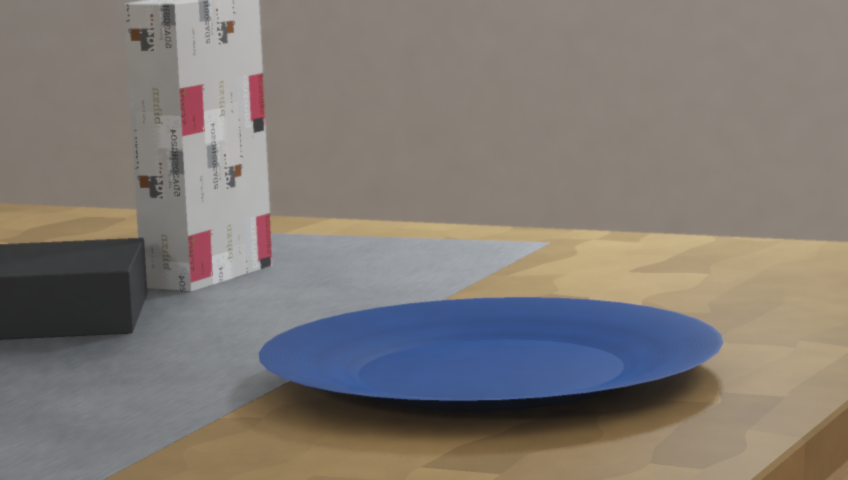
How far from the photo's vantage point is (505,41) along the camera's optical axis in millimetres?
4658

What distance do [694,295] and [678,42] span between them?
3.24m

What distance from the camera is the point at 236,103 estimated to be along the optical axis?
1.43 meters

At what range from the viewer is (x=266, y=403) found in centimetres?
110.3

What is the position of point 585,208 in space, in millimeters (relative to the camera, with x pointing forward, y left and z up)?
(4654, -339, 66)

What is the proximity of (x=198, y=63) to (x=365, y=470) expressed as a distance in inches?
18.75

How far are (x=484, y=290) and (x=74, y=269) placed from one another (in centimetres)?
25.4

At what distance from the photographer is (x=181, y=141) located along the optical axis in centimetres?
137.7

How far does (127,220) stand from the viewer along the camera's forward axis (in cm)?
168.6

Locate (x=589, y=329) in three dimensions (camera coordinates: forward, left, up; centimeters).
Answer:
(120.0, -9.0, -4.8)

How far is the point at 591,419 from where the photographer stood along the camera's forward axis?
3.438 ft

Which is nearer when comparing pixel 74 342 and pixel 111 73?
pixel 74 342

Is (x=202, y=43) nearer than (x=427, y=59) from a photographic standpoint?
Yes

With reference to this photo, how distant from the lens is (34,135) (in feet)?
16.90

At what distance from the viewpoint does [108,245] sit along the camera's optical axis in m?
1.36

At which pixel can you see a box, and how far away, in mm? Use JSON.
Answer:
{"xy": [198, 140], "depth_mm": 1391}

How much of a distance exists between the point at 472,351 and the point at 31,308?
0.27 metres
